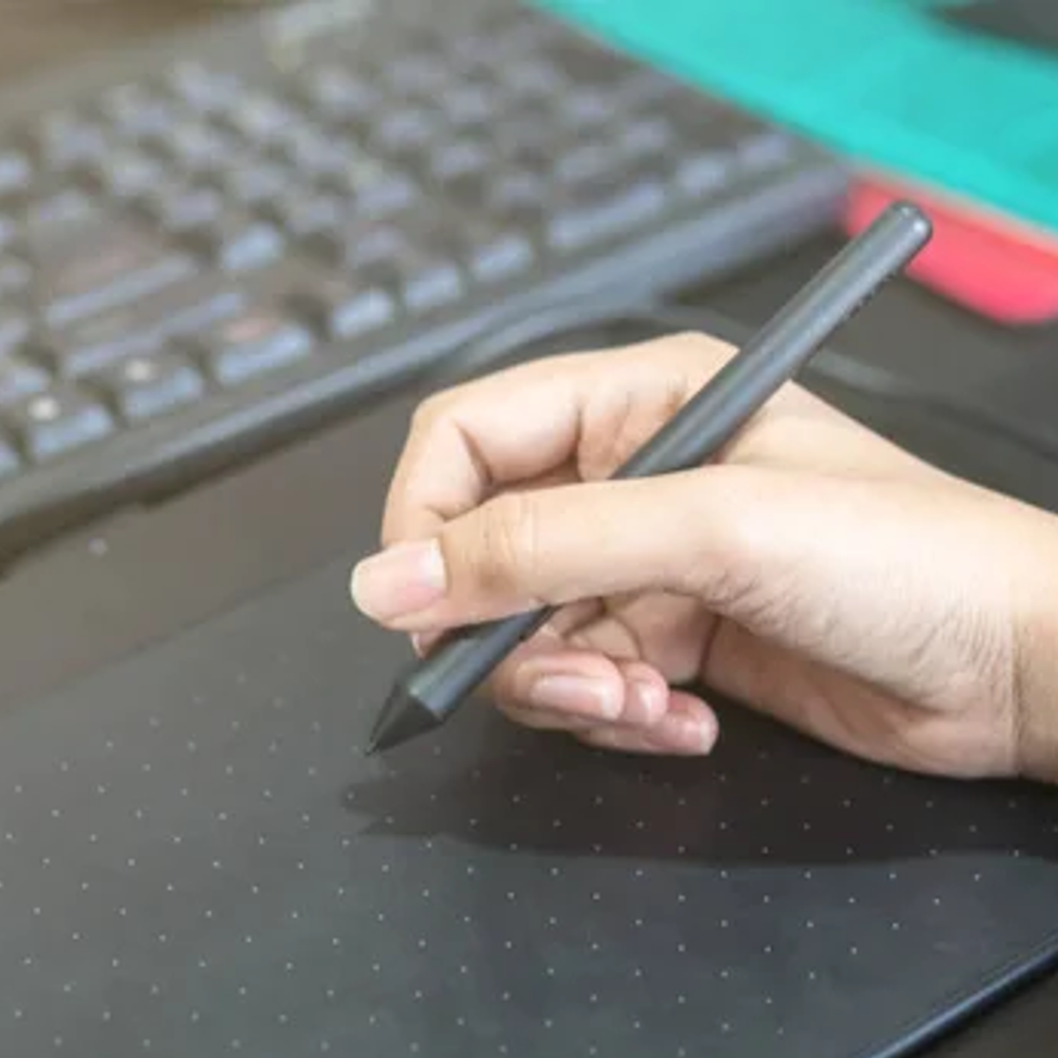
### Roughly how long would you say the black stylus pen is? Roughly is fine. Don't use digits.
thirteen centimetres

